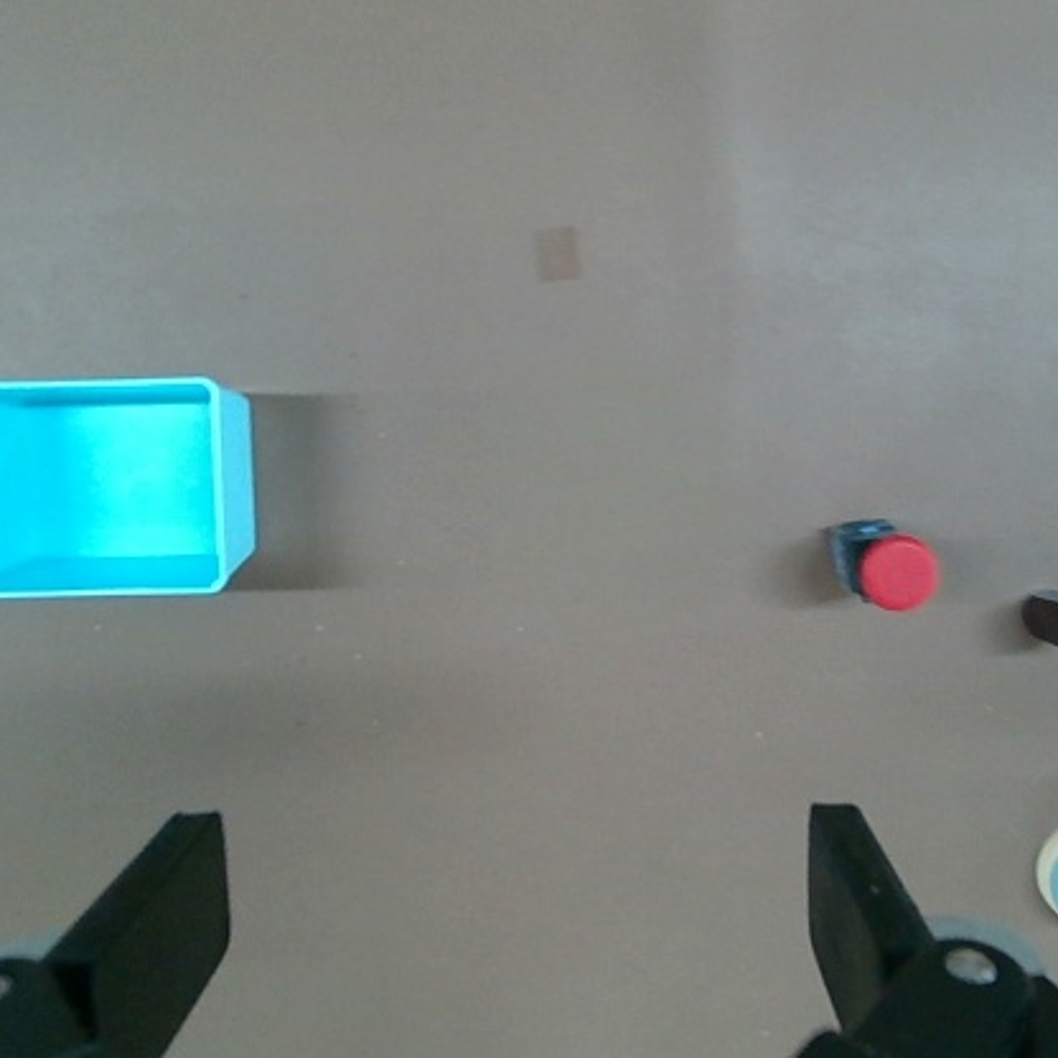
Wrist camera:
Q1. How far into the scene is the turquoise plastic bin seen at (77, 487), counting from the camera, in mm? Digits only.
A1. 556

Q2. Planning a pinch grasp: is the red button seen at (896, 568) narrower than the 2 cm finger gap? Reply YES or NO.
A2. NO.

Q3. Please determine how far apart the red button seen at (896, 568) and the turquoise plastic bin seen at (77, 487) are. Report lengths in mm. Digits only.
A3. 450

